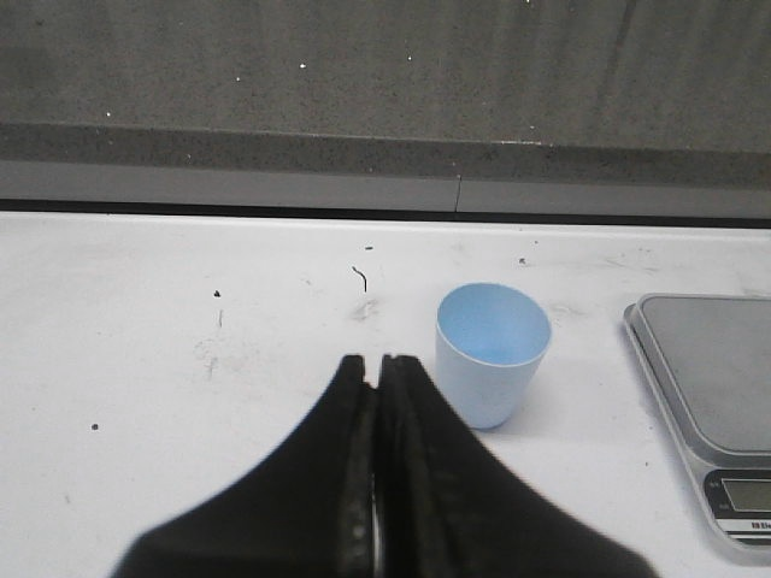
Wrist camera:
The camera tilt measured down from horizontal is 43 deg.
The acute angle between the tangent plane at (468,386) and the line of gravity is 7 deg.
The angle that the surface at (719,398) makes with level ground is 3 deg.
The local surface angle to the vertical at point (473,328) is 8 deg.
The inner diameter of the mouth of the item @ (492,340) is 7 centimetres.
